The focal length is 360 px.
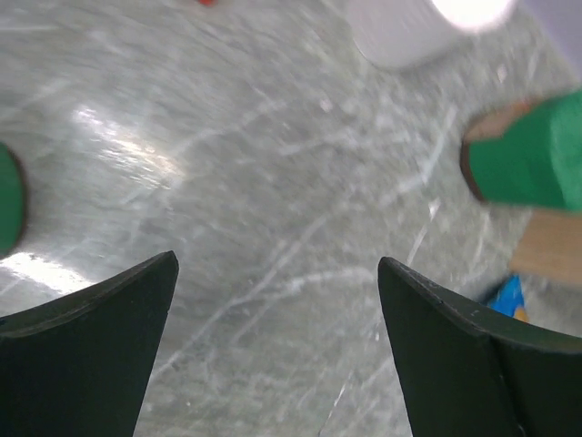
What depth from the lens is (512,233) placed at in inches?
18.41

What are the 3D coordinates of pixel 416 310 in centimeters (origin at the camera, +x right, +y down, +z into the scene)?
(3.7, 2.7, 10.5)

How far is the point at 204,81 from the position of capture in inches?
12.28

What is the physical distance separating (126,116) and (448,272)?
0.39m

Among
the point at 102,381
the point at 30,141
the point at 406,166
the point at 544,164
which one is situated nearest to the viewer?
the point at 102,381

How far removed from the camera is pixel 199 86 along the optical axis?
12.25 inches

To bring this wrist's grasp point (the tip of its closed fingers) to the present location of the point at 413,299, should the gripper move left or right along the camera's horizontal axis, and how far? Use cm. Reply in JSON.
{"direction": "right", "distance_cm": 4.3}

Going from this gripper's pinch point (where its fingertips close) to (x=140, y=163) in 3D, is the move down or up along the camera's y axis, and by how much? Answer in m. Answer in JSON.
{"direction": "up", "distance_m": 0.066}

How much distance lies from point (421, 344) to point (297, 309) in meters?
0.27

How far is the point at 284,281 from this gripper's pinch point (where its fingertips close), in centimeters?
20.9

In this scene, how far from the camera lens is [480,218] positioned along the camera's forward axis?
445 millimetres

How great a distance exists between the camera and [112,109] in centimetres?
28.8

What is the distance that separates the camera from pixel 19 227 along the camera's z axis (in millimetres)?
258

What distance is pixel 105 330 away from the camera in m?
0.09

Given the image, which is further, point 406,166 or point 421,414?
point 406,166

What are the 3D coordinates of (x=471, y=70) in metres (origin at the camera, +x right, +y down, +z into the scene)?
(0.218, -0.180, 0.422)

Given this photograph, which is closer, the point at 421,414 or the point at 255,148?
the point at 421,414

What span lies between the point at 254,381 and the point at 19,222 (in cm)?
24.5

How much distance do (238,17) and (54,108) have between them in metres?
0.17

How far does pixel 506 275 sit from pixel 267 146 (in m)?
0.37

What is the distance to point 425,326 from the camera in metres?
0.10

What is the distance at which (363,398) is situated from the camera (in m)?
0.40

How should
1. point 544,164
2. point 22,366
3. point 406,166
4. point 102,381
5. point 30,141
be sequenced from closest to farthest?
1. point 22,366
2. point 102,381
3. point 30,141
4. point 544,164
5. point 406,166

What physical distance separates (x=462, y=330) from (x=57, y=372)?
3.45 inches

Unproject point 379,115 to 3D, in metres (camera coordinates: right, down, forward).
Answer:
(0.096, -0.113, 0.380)

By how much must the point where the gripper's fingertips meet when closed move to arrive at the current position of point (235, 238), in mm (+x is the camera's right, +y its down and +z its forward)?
(-45, -2, 183)

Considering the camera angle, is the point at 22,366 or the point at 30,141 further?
the point at 30,141
